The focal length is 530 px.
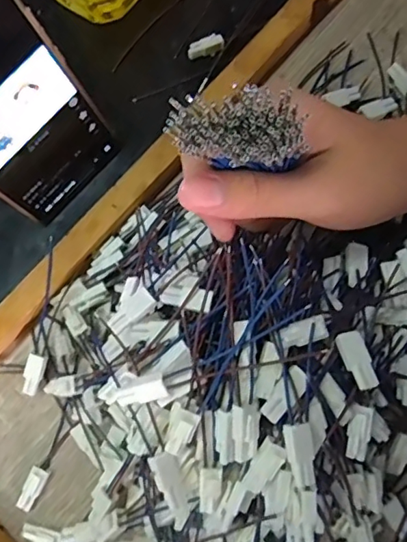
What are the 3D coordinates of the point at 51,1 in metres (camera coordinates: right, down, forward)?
(-0.116, -0.206, 0.390)

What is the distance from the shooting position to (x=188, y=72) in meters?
0.372

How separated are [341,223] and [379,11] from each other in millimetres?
220

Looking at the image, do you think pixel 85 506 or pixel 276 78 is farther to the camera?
pixel 276 78

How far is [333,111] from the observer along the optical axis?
24.1 cm

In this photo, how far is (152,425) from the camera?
0.255 metres

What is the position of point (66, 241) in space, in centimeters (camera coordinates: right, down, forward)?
(-8.7, -2.0, 33.5)

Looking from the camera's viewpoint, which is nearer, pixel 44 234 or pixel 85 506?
pixel 85 506

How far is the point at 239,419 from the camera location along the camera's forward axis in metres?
0.238

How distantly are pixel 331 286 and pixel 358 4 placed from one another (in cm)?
21.9

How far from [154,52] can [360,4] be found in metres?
0.154

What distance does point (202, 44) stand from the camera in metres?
0.369

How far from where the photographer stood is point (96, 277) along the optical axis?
341 mm

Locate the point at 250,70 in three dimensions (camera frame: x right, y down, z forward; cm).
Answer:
(3.2, -13.6, 35.0)

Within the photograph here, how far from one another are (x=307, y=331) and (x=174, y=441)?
78mm

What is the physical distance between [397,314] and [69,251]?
198 mm

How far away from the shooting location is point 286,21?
13.79 inches

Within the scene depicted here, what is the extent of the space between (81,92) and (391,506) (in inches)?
11.63

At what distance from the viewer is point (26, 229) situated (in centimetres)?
36.7

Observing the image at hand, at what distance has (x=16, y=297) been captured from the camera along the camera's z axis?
33.6 cm
